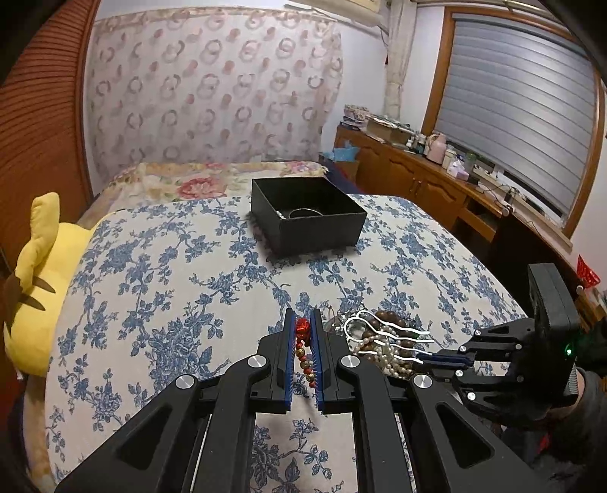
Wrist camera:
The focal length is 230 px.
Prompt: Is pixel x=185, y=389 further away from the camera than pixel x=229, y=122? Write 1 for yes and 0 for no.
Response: 0

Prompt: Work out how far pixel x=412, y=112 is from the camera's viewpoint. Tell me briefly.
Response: The estimated depth of pixel x=412, y=112 from the camera is 1.69 m.

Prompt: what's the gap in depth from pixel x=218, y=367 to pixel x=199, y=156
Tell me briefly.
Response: From the camera, pixel x=199, y=156 is more distant than pixel x=218, y=367 by 1.62 m.

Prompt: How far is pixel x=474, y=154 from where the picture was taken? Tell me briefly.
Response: From where the picture was taken, pixel x=474, y=154 is about 1.25 m away.

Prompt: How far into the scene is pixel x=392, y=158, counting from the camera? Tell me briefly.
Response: Seen from the camera, pixel x=392, y=158 lies at a depth of 1.59 m.

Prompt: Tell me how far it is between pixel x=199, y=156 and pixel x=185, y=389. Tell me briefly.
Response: The distance from pixel x=199, y=156 to pixel x=185, y=389 is 2.16 m.

